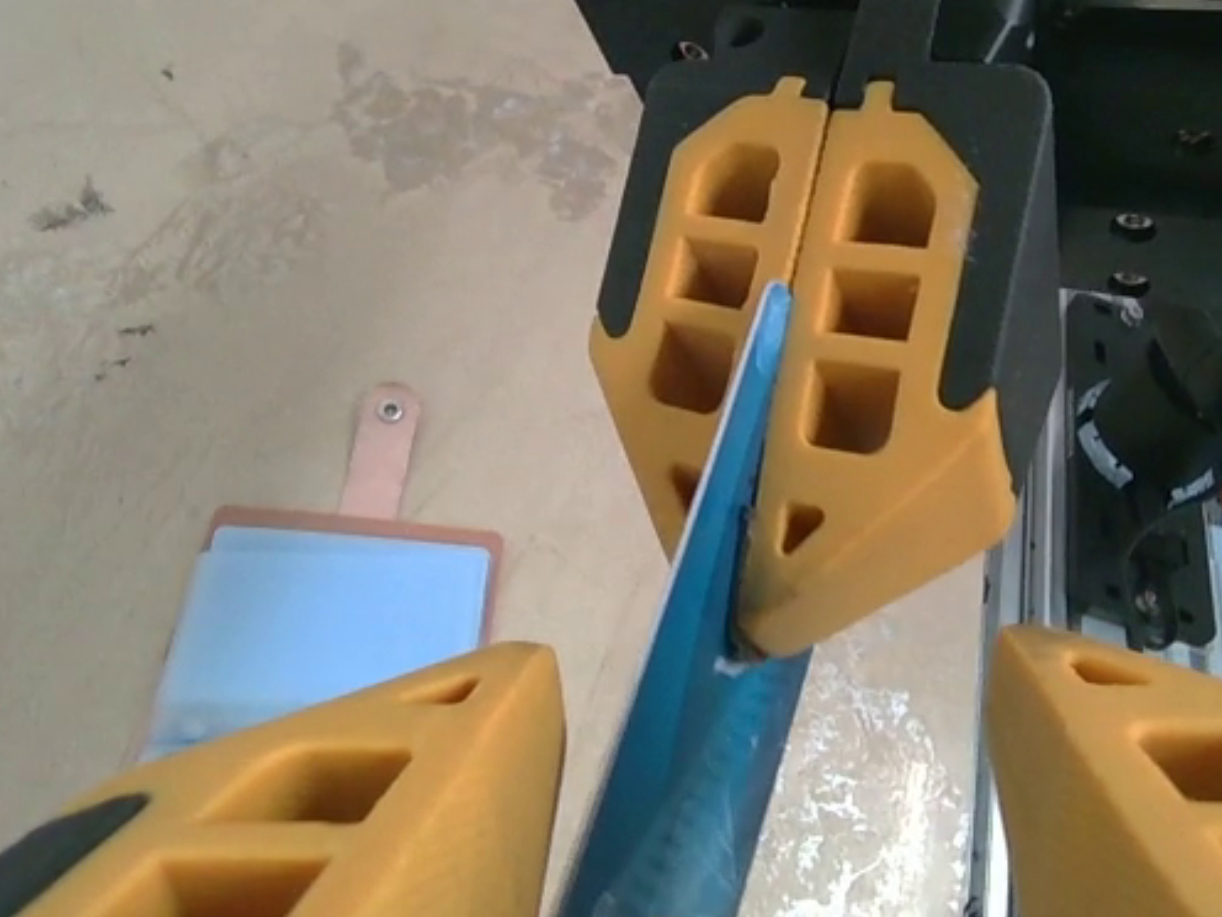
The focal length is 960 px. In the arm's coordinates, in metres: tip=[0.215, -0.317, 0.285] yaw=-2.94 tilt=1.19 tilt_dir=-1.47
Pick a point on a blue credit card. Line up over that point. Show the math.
Blue credit card: at (705, 723)
Going straight down, the gripper lands at: (720, 735)
Gap right in the image ~ -0.002 m
Gap up in the image ~ 0.001 m
Image right, in the arm's axes = (cos(yaw), sin(yaw)) = (cos(-2.94), sin(-2.94)) = (-0.980, -0.200)
Image up, in the arm's axes = (-sin(yaw), cos(yaw)) = (0.200, -0.980)
Move = gap right * image right + gap up * image up = -0.002 * (-0.980, -0.200) + 0.001 * (0.200, -0.980) = (0.002, -0.001) m
Goal = tip + move = (0.215, -0.317) + (0.002, -0.001) = (0.217, -0.318) m
Distance to move = sqrt(0.002**2 + (-0.001)**2) = 0.002 m
Lined up to begin with (within 0.02 m)? 0.002 < 0.02, so yes
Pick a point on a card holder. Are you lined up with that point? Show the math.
Card holder: at (323, 624)
Going straight down, the gripper lands at: (720, 735)
Gap right in the image ~ -0.090 m
Gap up in the image ~ 0.102 m
Image right, in the arm's axes = (cos(yaw), sin(yaw)) = (cos(-2.94), sin(-2.94)) = (-0.980, -0.200)
Image up, in the arm's axes = (-sin(yaw), cos(yaw)) = (0.200, -0.980)
Move = gap right * image right + gap up * image up = -0.090 * (-0.980, -0.200) + 0.102 * (0.200, -0.980) = (0.109, -0.082) m
Goal = tip + move = (0.215, -0.317) + (0.109, -0.082) = (0.324, -0.399) m
Distance to move = sqrt(0.109**2 + (-0.082)**2) = 0.136 m
Lined up (within 0.02 m)? 0.136 >= 0.02, so no
